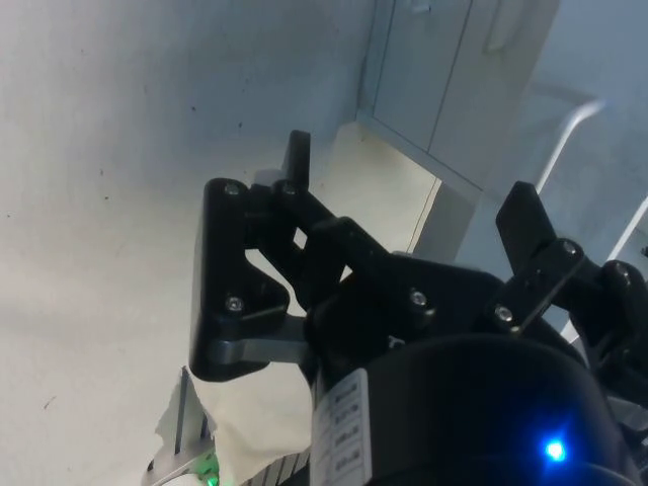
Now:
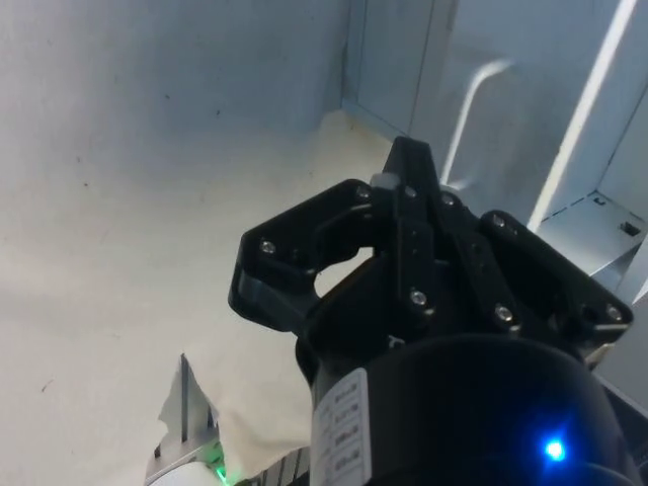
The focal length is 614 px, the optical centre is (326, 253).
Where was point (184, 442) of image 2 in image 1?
[177, 455]
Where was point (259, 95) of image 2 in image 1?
[281, 108]
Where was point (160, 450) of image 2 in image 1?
[153, 463]
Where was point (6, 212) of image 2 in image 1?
[23, 226]
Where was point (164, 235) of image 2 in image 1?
[177, 248]
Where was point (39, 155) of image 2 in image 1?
[62, 168]
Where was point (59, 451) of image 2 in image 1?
[55, 467]
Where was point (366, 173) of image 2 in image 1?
[374, 186]
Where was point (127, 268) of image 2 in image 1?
[138, 282]
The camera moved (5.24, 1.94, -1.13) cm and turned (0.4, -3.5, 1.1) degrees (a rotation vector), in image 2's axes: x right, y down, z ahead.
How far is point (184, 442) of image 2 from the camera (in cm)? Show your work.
Same point in image 1: (177, 455)
Lens distortion: small
Corrected for the turn = (177, 455) rotated by (-0.4, 3.5, -1.1) degrees = (220, 460)
Parallax in x = 220 - 184 = 36 px
Pixels from centre = 220 - 326 = -106 px
Depth = (focal length · move right - pixels from centre · move ahead) / parallax = (614 · 5.24 - (-106) · (-1.13)) / 36 = (3217.36 - 119.78) / 36 = 3097.58 / 36 = 86.0 cm
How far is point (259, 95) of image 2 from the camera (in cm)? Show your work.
Same point in image 1: (281, 108)
Lens distortion: small
Corrected for the turn = (281, 108) rotated by (-0.4, 3.5, -1.1) degrees = (316, 113)
Parallax in x = 316 - 259 = 57 px
Pixels from centre = 316 - 326 = -10 px
Depth = (focal length · move right - pixels from centre · move ahead) / parallax = (614 · 5.24 - (-10) · (-1.13)) / 57 = (3217.36 - 11.3) / 57 = 3206.06 / 57 = 56.2 cm
